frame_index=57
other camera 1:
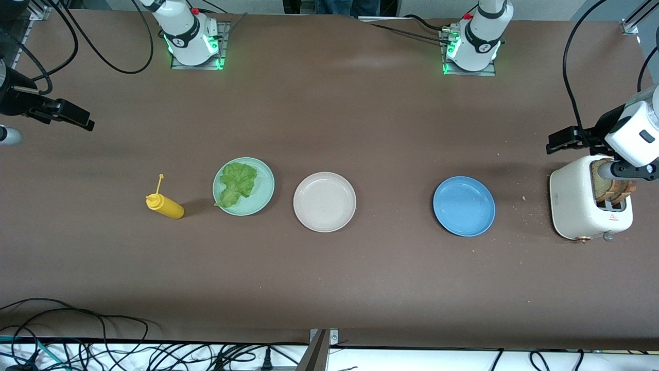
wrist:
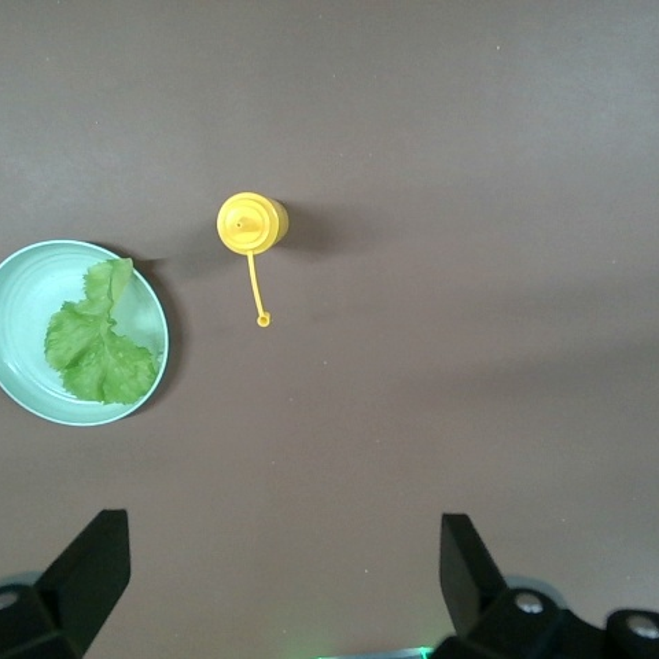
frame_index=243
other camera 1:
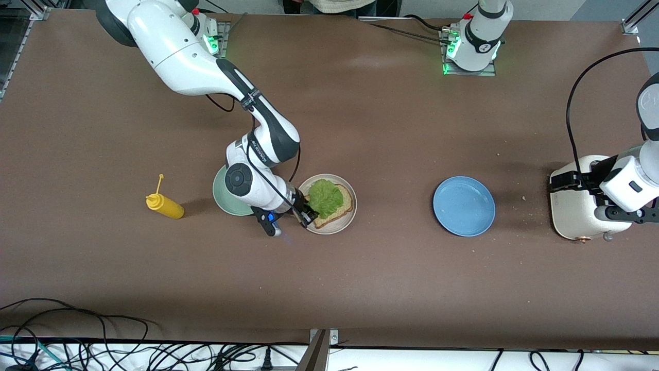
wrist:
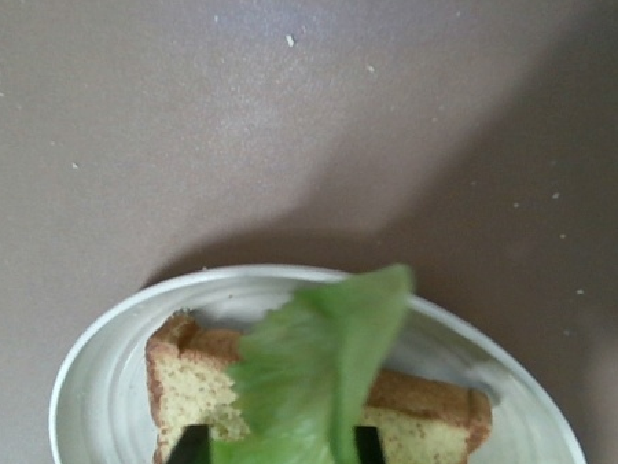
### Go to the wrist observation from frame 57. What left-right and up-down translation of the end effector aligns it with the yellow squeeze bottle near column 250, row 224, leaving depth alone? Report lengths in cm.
4.2 left, 11.2 up

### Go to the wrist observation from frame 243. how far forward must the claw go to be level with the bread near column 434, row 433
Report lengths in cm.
0.6

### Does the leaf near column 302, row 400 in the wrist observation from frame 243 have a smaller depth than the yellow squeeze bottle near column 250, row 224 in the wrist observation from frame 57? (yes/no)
yes

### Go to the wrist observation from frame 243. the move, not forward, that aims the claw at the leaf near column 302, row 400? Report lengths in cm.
0.6 right, 1.8 up

